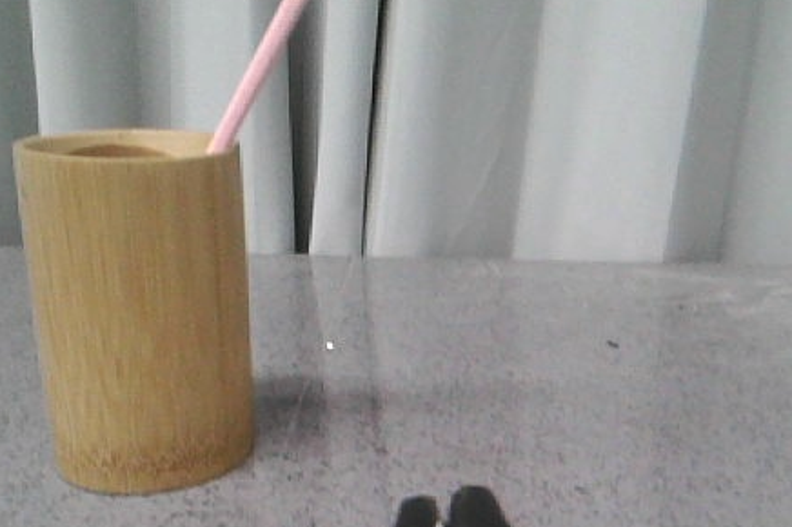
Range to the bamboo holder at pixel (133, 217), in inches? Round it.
12 in

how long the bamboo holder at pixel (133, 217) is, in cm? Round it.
15 cm

